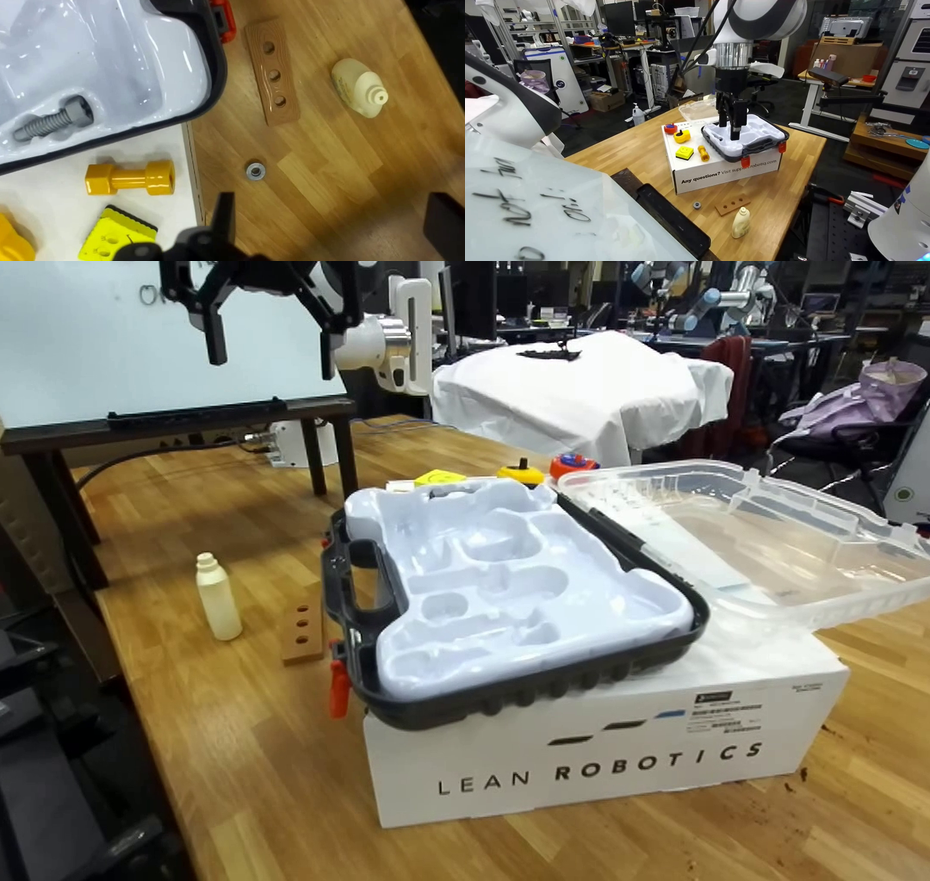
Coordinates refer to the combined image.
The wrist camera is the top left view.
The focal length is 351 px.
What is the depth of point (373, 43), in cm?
41.0
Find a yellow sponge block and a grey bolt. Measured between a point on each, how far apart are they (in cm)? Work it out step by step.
Yellow sponge block: pixel (113, 237), depth ~ 31.4 cm
Grey bolt: pixel (56, 118), depth ~ 23.8 cm
Offset across the image ~ 9.7 cm
Depth offset = 31.4 - 23.8 = 7.6 cm
Distance = sqrt(offset across the image**2 + depth offset**2) = sqrt(9.7**2 + 7.6**2) = 12.3 cm
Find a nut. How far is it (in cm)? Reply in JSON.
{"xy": [255, 171], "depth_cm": 45.5}
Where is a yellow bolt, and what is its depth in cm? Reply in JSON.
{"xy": [130, 177], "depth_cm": 29.0}
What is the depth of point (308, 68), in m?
0.412
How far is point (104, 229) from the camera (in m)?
0.311
